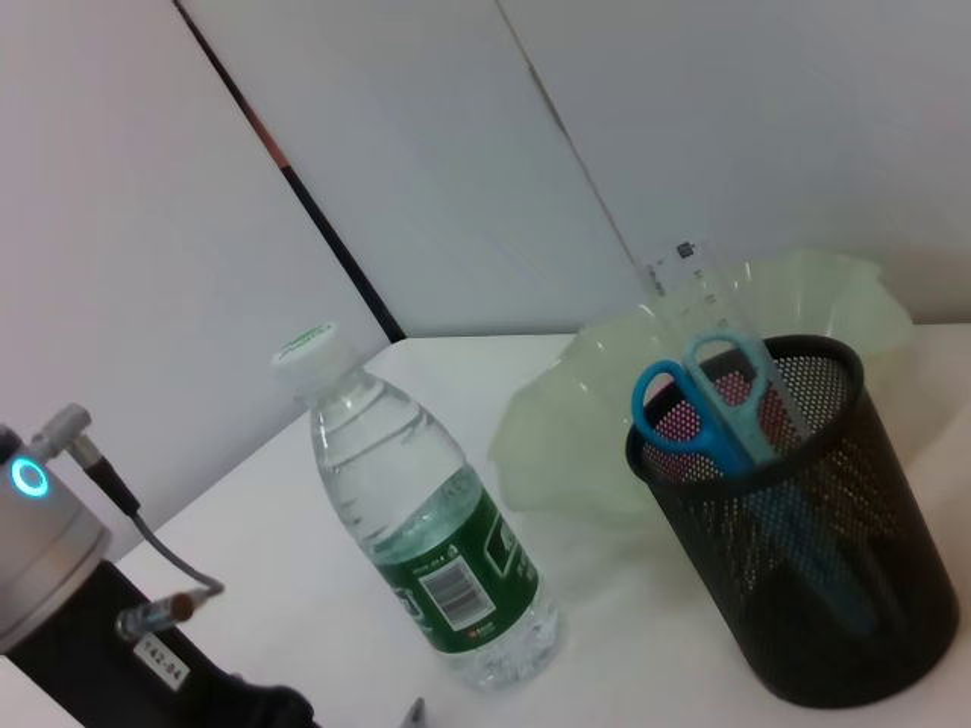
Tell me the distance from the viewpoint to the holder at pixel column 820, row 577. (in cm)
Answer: ~29.7 cm
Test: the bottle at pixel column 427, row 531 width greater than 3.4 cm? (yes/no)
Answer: yes
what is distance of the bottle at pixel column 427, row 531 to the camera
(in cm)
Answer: ~37.7 cm
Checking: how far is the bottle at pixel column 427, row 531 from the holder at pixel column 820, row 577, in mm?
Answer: ~155 mm
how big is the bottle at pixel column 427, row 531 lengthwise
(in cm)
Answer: ~18.1 cm
